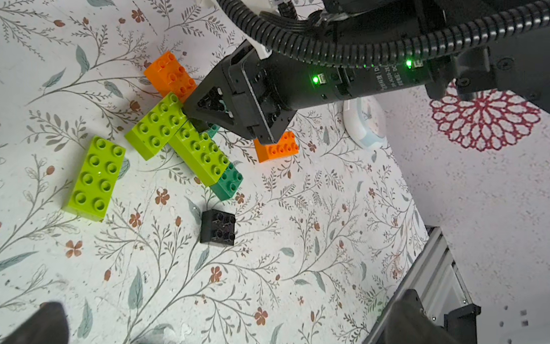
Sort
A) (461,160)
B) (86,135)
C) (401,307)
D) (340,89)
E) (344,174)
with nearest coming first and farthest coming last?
1. (401,307)
2. (340,89)
3. (86,135)
4. (344,174)
5. (461,160)

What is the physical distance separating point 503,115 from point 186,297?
2.110 ft

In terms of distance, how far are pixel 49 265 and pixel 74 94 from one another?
0.143 m

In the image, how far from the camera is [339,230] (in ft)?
1.803

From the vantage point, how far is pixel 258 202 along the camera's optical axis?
43.8cm

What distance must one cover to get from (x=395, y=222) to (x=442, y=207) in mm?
186

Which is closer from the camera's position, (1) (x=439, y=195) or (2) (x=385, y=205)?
(2) (x=385, y=205)

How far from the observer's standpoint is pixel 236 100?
0.261 metres

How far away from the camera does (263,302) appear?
40.9 cm

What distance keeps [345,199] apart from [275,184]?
161mm

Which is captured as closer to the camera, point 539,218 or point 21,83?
point 21,83

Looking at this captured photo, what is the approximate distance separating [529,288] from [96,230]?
0.804 m

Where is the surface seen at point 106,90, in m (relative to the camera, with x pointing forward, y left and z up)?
(0.314, 0.172, 0.078)

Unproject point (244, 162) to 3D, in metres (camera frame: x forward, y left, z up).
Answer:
(0.435, 0.043, 0.014)

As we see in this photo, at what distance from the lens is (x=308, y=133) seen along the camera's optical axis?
55.4cm

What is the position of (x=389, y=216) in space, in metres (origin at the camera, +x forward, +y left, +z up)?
(0.665, -0.205, -0.072)

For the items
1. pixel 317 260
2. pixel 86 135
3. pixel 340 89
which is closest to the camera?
pixel 340 89

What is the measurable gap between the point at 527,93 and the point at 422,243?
562 mm

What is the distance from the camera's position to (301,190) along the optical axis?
50.6 centimetres

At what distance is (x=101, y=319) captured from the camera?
0.904ft

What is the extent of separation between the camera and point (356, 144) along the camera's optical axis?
2.132ft

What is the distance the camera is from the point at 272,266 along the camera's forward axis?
1.415ft
